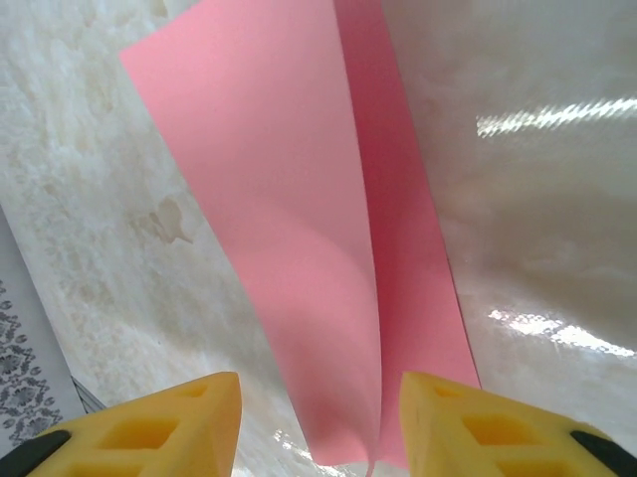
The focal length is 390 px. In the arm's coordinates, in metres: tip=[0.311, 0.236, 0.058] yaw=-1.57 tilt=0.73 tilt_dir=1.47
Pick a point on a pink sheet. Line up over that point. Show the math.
Pink sheet: pixel (244, 83)
Going straight down, the gripper lands at: (421, 308)
Error right in the picture: about -0.078 m
Error up in the picture: about 0.068 m
Picture right, in the arm's axes = (cos(yaw), sin(yaw)) = (cos(-1.57), sin(-1.57)) = (0.001, -1.000)
Picture up, in the arm's axes = (-sin(yaw), cos(yaw)) = (1.000, 0.001)
Move = error right * picture right + error up * picture up = -0.078 * (0.001, -1.000) + 0.068 * (1.000, 0.001) = (0.068, 0.078) m
Target = tip + move = (0.311, 0.236) + (0.068, 0.078) = (0.379, 0.314) m
Distance to move = sqrt(0.068^2 + 0.078^2) = 0.103 m
Lined up before moving (within 0.02 m)? 0.103 >= 0.02, so no
